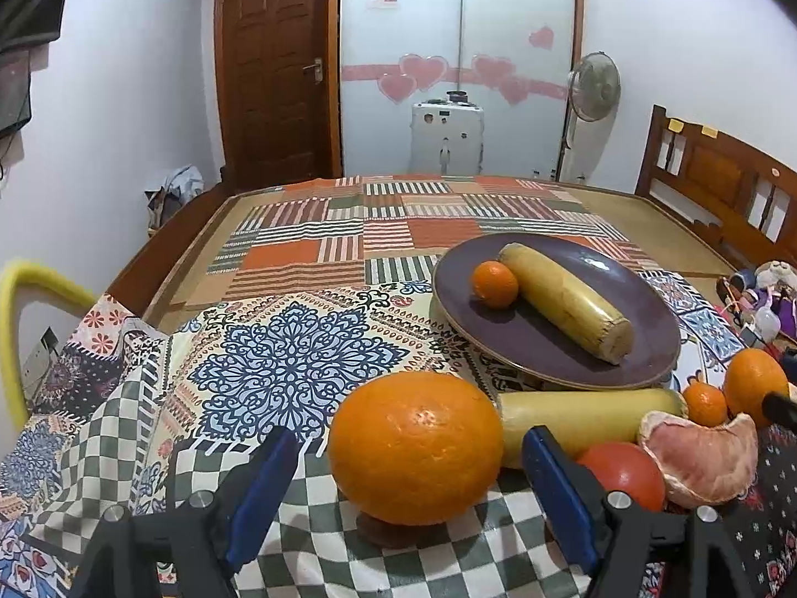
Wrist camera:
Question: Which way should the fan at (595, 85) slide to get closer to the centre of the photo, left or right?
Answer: Left.

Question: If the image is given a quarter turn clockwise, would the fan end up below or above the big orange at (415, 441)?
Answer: Below.

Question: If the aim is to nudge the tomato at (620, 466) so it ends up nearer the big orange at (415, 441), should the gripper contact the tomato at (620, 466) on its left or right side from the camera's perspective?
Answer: Right.

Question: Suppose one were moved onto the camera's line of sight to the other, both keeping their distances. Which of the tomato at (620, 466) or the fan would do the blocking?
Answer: The tomato.

